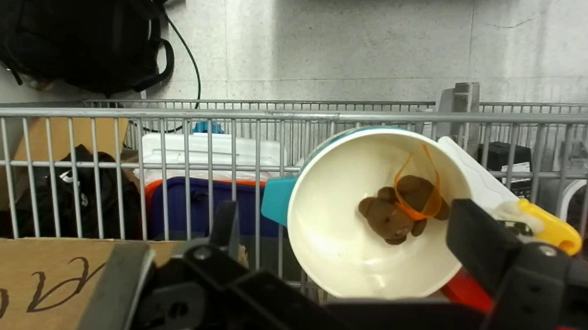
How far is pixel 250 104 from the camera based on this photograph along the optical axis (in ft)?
2.96

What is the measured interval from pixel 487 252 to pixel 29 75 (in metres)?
0.89

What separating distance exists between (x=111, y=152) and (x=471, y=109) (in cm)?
72.3

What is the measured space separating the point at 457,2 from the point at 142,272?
3.468ft

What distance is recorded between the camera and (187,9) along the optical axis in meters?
0.99

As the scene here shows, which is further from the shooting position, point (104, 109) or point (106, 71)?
point (106, 71)

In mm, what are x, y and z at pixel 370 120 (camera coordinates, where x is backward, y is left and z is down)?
(-308, -60, -35)

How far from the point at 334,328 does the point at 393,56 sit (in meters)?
0.99

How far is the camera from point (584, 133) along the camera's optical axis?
908 millimetres

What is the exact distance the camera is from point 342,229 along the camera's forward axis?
30.2cm

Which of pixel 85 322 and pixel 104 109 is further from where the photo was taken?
pixel 104 109

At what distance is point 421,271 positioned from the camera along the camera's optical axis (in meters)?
0.28

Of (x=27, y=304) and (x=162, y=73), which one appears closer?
(x=27, y=304)

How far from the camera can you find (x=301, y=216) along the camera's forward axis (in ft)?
0.91

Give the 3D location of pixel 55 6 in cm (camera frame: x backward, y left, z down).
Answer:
(-64.5, 40.5, -27.0)

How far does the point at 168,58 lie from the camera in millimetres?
1000

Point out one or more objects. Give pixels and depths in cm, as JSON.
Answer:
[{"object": "brown plush toy", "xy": [386, 219], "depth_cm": 29.1}, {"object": "white pot", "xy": [329, 243], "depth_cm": 29.4}]

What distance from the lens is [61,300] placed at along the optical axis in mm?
227
